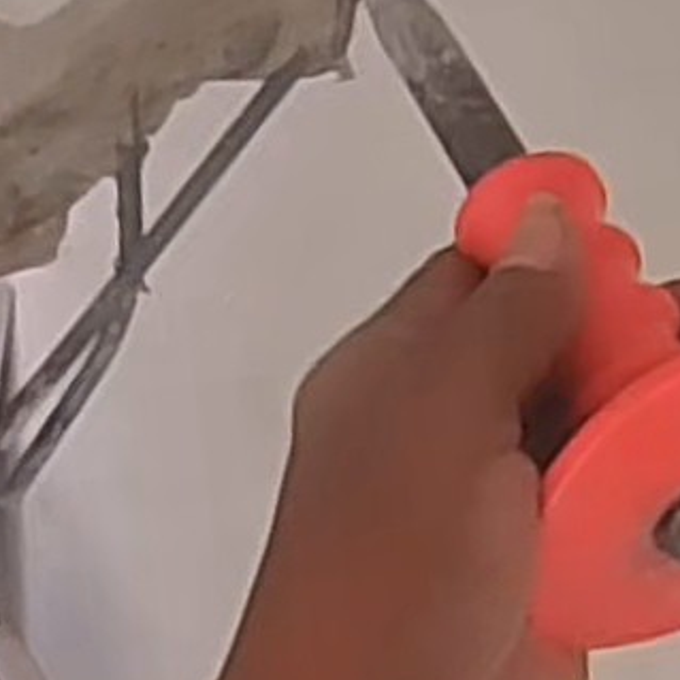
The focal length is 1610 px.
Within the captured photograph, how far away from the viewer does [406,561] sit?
0.892ft

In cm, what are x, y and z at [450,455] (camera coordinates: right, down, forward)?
(1.9, 2.0, 28.0)

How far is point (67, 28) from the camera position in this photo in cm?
41.3

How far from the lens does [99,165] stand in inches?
19.89

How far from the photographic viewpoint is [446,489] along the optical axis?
27.7 centimetres

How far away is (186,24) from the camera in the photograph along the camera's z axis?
0.462 metres

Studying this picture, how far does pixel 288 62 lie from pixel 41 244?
115 mm

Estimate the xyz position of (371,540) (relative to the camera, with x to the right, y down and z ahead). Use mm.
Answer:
(5, 34, 273)

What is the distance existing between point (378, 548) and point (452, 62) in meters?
0.149

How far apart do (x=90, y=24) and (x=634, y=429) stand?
0.205 metres

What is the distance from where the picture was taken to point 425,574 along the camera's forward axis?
272 mm

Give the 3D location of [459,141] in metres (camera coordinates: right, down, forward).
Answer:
(0.027, -0.045, 0.374)

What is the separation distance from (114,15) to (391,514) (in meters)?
0.198

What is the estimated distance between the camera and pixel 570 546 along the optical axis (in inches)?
11.28

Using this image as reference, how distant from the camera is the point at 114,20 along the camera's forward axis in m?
0.423

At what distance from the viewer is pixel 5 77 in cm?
40.9

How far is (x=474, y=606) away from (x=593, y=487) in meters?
0.030
